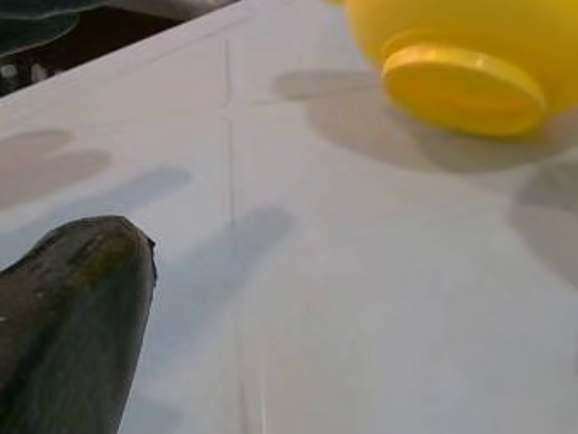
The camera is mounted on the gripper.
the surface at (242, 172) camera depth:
24.7 cm
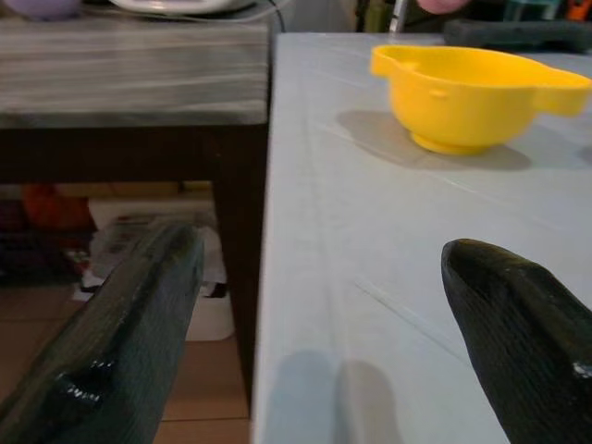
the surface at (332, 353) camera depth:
14.3 cm
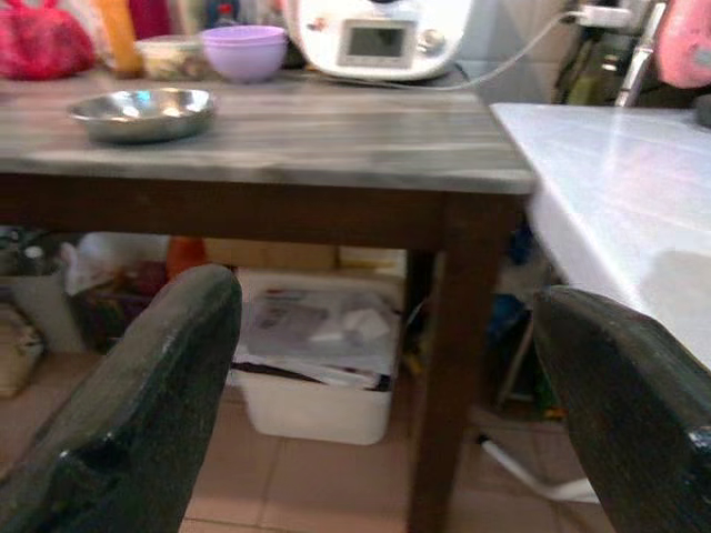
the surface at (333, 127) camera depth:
52.6 cm
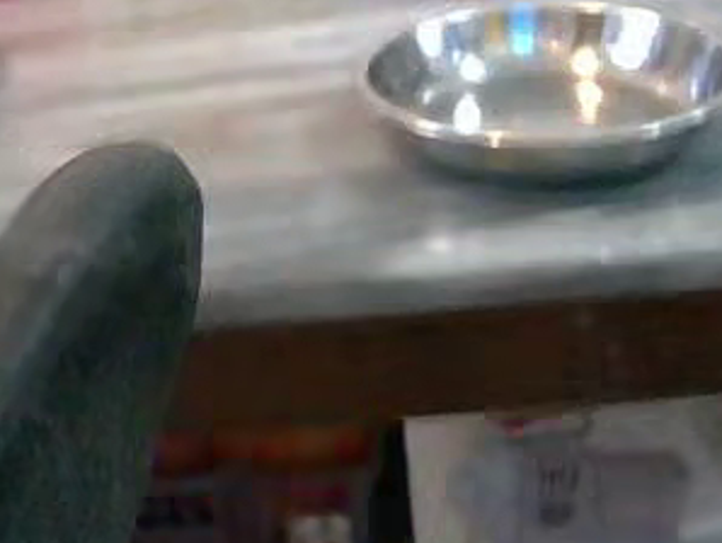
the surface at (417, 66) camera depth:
42.6 cm
